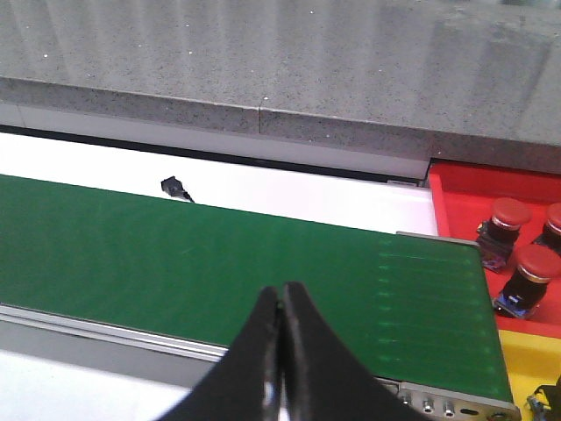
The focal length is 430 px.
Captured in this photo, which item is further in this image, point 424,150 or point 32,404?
point 424,150

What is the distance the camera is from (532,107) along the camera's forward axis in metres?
0.565

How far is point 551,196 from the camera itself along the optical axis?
54.5cm

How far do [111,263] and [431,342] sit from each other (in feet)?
0.873

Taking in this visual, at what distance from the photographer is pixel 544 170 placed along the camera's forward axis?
517 mm

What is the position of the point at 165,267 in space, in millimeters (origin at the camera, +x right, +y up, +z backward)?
(-96, -58, -369)

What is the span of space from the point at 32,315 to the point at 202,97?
33.0cm

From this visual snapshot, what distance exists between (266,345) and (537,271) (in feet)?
1.218

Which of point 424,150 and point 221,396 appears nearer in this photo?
point 221,396

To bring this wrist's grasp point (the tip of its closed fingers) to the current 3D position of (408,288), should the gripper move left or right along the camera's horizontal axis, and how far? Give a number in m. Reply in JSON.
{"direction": "right", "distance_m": 0.106}

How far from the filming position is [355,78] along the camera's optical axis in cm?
62.4

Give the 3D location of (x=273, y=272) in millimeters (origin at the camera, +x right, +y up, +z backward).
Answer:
(-3, -62, -370)

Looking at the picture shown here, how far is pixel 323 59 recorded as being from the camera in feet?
2.219

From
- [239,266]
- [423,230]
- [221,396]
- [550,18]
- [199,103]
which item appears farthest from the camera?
[550,18]

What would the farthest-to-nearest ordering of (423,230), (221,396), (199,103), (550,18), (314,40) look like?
(550,18) → (314,40) → (199,103) → (423,230) → (221,396)

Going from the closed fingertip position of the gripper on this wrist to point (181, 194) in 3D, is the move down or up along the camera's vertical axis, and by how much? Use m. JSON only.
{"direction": "up", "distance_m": 0.040}

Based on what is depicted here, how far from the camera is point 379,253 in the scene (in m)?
0.391

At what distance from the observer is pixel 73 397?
35.1cm

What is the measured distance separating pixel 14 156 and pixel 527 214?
0.648 m

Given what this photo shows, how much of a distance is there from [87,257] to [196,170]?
0.245 m

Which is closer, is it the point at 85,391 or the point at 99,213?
the point at 85,391

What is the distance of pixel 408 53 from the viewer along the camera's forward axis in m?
0.709

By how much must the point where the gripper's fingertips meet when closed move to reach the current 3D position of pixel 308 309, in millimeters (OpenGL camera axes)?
(4, 8, 20)

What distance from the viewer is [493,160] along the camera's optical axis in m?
0.522

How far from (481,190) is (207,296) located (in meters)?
0.394

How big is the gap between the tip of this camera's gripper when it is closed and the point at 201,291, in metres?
0.247

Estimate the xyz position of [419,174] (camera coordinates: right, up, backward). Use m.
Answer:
(0.189, 0.034, -0.578)
